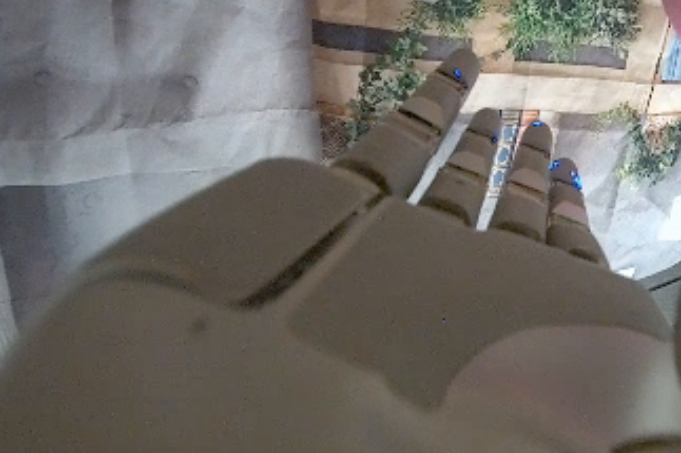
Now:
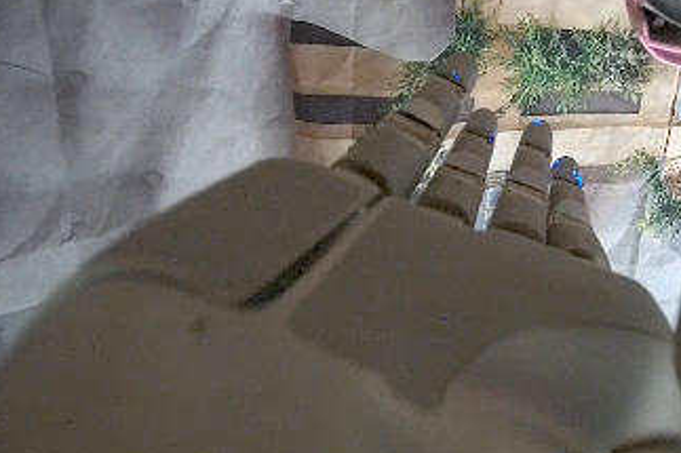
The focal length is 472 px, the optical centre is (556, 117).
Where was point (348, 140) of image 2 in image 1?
[359, 67]
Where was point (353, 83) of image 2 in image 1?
[366, 15]
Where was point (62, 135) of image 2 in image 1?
[116, 37]
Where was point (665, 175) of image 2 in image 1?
[646, 129]
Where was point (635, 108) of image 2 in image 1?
[622, 64]
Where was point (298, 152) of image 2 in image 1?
[314, 73]
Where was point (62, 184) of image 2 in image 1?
[115, 79]
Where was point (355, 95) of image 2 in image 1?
[367, 26]
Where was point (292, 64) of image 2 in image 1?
out of view
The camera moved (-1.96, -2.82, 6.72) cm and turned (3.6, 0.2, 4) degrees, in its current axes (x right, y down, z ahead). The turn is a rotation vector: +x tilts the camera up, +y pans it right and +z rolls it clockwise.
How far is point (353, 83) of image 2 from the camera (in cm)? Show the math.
Match in image 1: (366, 15)
Lens distortion: small, but non-square pixels can throw off triangulation
Estimated depth ≈ 51.5 cm
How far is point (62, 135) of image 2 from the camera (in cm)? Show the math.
Match in image 1: (116, 37)
Lens distortion: small
Without the rotation = (116, 37) rotated by (-3.6, -0.2, -4) degrees = (112, 98)
Parallax in x = 112 − 62 = 50 px
Pixels from centre = 112 − 556 = -444 px
Depth = (focal length × move right − pixels from centre × move ahead) ÷ parallax = (472 × (-1.96) − (-444) × 6.72) ÷ 50 = (-925.12 − (-2983.68)) ÷ 50 = 2058.56 ÷ 50 = 41.2 cm
